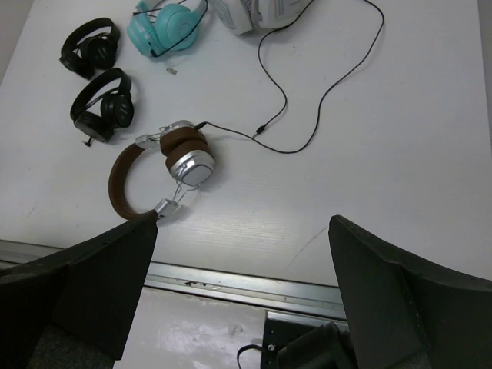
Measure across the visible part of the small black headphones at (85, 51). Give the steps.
True size ≈ 14.0 cm
Endpoints: (63, 63), (119, 34)
Apparent size = √((119 − 63)² + (63 − 34)²) = 63 px
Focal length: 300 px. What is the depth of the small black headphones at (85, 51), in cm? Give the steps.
Depth = focal length × true size / apparent size = 300 × 14.0 / 63 = 66.7 cm
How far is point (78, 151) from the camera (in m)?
0.644
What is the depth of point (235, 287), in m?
0.463
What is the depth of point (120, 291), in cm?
11.0
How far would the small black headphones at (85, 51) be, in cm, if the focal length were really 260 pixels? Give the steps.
Depth = focal length × true size / apparent size = 260 × 14.0 / 63 = 57.8 cm
